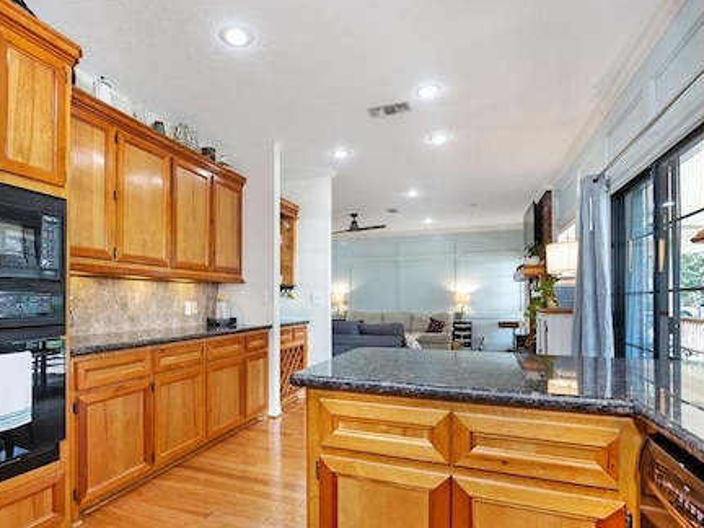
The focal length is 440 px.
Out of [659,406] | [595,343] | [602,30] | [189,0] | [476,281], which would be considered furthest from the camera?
[476,281]

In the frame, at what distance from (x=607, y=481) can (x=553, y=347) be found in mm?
3533

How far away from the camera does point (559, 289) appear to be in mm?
4604

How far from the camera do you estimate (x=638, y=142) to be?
284cm

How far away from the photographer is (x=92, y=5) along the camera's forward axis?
208 cm

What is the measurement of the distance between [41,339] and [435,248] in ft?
27.7

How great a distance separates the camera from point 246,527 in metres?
2.07

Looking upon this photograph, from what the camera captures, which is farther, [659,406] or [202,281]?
[202,281]

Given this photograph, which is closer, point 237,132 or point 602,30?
point 602,30

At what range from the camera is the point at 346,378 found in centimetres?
130

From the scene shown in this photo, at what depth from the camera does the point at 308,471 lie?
136 cm

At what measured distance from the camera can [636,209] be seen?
324cm

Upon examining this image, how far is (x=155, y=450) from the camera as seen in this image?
252 centimetres

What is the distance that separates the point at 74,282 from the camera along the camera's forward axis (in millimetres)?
2653

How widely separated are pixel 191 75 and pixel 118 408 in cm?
207

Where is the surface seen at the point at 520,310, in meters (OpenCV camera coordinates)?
(3.30, 0.96, 8.99)

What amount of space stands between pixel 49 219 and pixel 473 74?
101 inches

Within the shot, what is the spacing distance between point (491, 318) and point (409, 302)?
1672 millimetres

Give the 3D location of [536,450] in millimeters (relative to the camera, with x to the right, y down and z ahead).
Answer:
(475, 489, 1154)

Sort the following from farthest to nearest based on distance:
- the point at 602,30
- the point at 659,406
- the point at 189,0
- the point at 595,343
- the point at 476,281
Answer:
1. the point at 476,281
2. the point at 595,343
3. the point at 602,30
4. the point at 189,0
5. the point at 659,406

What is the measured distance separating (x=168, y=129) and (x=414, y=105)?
6.35 feet

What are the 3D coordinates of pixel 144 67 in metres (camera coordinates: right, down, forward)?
(-1.28, -1.19, 2.66)

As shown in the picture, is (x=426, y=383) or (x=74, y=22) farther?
(x=74, y=22)
